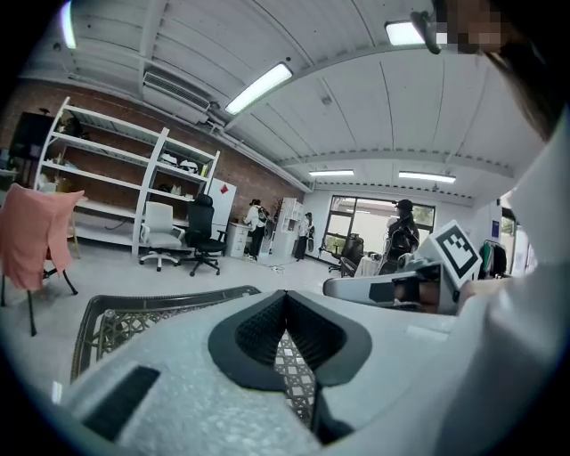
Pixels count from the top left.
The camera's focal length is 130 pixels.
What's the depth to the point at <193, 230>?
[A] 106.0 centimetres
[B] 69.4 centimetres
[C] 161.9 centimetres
C
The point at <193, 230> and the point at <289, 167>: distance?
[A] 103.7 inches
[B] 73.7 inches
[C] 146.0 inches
C
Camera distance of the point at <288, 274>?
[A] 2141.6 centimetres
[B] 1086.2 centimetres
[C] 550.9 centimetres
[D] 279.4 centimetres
D
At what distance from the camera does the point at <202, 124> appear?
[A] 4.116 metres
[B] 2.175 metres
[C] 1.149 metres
B
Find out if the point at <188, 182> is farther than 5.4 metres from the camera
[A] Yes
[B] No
B
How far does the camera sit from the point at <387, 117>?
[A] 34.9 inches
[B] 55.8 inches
B
